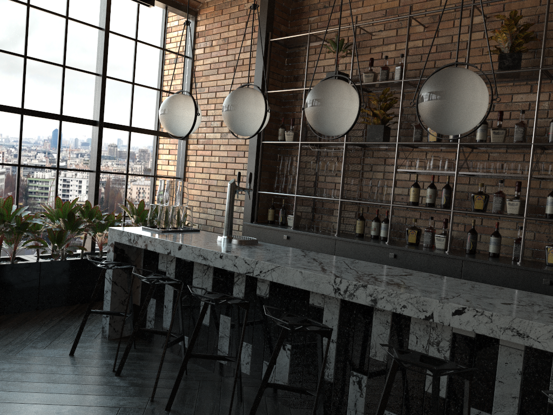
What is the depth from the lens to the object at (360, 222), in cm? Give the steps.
Opposite edges: (362, 207), (359, 237)
Real size across the view ≈ 30.4 cm
Apparent size = √((362 - 359)² + (237 - 207)²) = 30 px
Focal length ≈ 480 px
Depth = focal length · real size / apparent size = 480 · 30.4 / 30 = 486.4 cm
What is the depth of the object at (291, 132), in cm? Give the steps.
Opposite edges: (291, 118), (291, 142)
Real size across the view ≈ 27.0 cm
Apparent size = 142 - 118 = 24 px
Depth = focal length · real size / apparent size = 480 · 27.0 / 24 = 540.0 cm
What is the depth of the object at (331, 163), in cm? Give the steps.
Opposite edges: (333, 150), (330, 172)
Real size across the view ≈ 24.0 cm
Apparent size = √((333 - 330)² + (172 - 150)²) = 22 px
Depth = focal length · real size / apparent size = 480 · 24.0 / 22 = 523.6 cm
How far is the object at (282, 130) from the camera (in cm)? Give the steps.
Opposite edges: (282, 117), (281, 141)
Real size across the view ≈ 27.9 cm
Apparent size = √((282 - 281)² + (141 - 117)²) = 24 px
Depth = focal length · real size / apparent size = 480 · 27.9 / 24 = 558.0 cm
